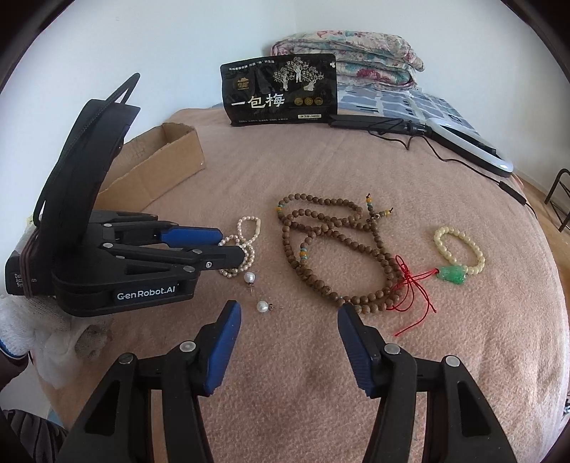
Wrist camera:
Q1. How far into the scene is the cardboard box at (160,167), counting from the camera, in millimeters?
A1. Roughly 240mm.

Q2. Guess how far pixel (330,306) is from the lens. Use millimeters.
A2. Roughly 154mm.

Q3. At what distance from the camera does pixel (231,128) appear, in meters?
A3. Roughly 0.418m.

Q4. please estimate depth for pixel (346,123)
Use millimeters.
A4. Roughly 357mm.

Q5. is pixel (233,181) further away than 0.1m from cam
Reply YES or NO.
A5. YES.

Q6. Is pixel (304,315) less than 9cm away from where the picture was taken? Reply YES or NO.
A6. NO.

